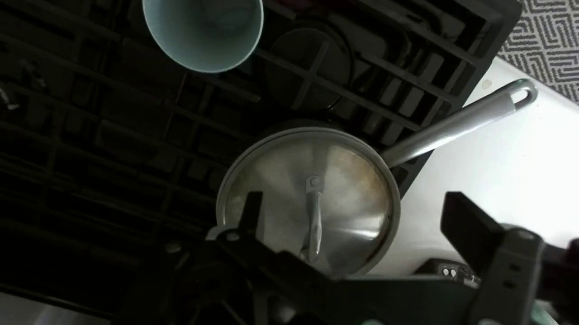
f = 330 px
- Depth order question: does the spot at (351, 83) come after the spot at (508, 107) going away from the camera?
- yes
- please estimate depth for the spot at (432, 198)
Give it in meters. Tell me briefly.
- Depth: 0.519 metres.
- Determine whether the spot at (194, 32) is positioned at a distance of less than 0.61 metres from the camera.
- yes
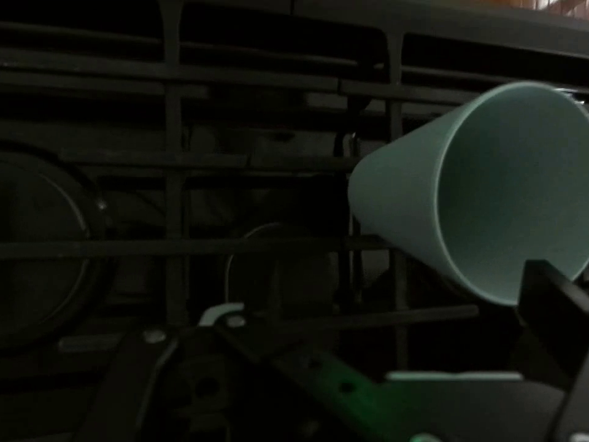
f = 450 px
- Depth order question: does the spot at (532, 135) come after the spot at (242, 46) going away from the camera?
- no
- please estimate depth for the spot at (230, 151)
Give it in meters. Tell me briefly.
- Depth: 0.329 metres.
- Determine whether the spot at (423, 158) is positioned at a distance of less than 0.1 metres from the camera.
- no
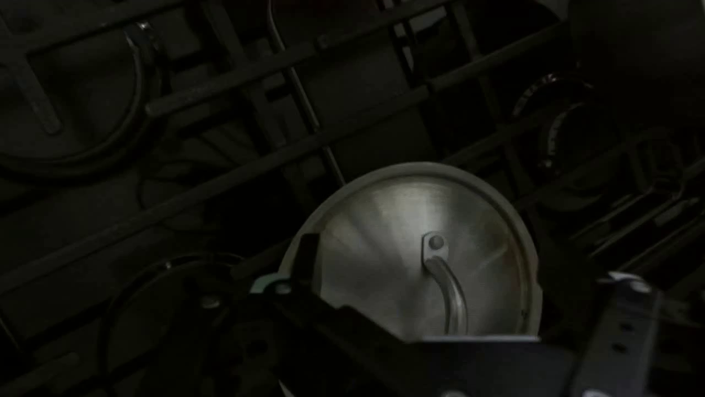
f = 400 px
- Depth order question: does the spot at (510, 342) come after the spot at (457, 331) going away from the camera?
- no
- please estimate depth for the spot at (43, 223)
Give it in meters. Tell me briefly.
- Depth: 0.244 metres.
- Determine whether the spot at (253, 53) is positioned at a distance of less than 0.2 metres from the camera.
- no
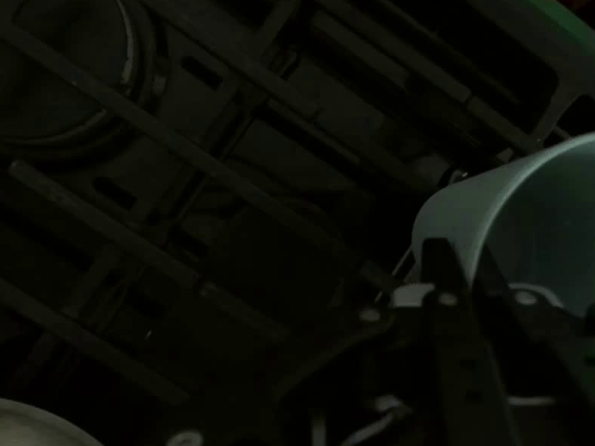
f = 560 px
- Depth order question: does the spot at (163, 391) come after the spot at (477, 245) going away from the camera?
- yes
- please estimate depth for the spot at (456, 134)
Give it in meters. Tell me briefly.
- Depth: 0.318 metres.
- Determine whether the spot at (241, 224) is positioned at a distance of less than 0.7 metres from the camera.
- yes
